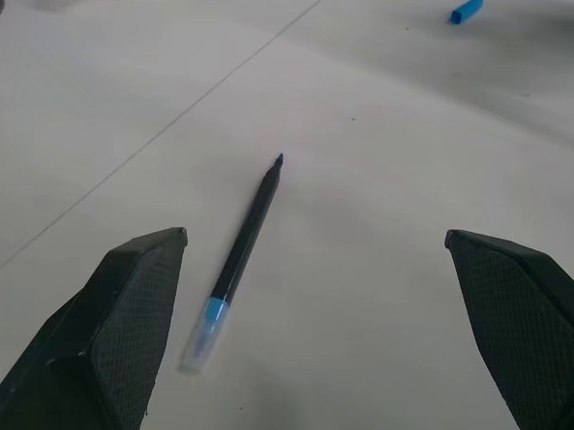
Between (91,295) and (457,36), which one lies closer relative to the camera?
(91,295)

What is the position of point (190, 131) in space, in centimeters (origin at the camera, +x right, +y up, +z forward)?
(-6.7, 5.8, 26.6)

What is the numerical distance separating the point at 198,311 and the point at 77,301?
13.2 cm

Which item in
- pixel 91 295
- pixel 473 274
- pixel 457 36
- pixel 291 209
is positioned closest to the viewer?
pixel 91 295

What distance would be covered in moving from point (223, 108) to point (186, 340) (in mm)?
167

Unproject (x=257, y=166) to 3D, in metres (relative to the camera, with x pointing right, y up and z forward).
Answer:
(-0.018, 0.031, 0.241)

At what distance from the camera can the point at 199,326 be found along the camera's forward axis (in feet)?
0.608

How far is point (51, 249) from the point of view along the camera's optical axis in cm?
22.0

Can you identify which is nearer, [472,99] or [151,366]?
[151,366]

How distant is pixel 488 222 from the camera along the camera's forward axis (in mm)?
202

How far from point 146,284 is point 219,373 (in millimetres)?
112

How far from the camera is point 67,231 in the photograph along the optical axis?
22.7 cm

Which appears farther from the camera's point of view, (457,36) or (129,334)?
(457,36)

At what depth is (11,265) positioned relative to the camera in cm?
21.7

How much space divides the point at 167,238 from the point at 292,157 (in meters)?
0.164

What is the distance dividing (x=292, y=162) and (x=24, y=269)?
168mm

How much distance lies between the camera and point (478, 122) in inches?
9.85

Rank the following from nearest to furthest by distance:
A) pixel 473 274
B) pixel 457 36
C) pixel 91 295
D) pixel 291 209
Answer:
pixel 91 295 → pixel 473 274 → pixel 291 209 → pixel 457 36

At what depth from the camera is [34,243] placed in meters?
0.224

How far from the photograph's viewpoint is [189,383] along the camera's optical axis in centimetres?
16.9

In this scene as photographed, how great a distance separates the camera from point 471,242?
3.57 inches

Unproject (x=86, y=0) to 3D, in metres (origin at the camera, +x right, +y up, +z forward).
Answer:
(-0.207, 0.223, 0.387)

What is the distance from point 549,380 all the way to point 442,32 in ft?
1.019
